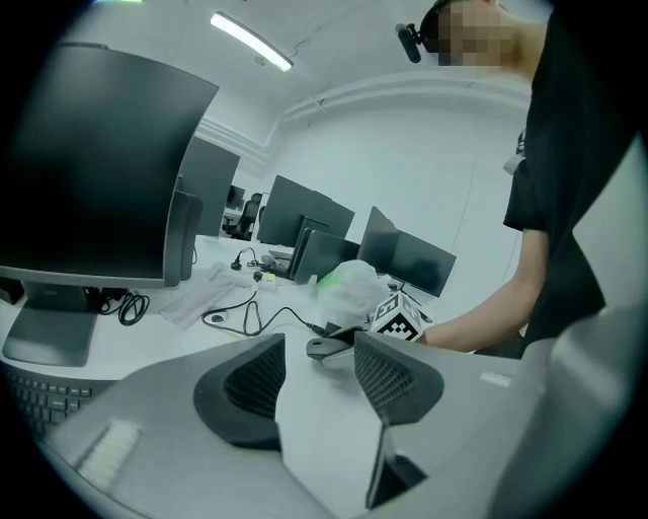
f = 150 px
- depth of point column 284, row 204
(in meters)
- 0.692m
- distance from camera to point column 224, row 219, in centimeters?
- 226.8cm
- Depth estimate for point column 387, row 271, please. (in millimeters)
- 1077mm
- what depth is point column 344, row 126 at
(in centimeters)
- 189.5cm
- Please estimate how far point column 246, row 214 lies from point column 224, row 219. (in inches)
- 18.0in
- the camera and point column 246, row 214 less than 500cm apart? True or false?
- True
